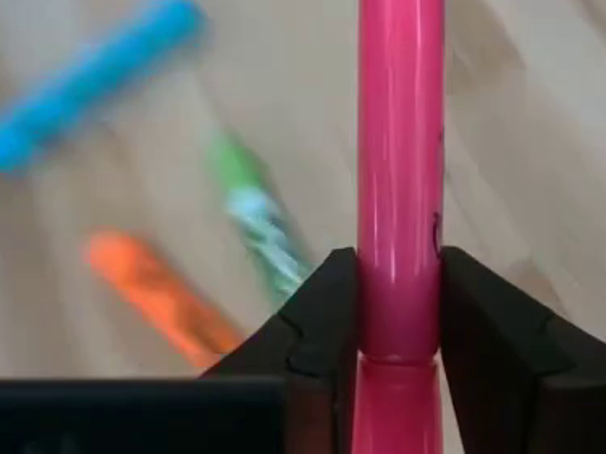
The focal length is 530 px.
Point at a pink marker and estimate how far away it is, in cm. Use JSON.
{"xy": [401, 115], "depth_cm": 9.3}
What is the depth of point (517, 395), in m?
0.06
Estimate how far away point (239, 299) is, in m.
0.21
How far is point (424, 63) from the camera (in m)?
0.09
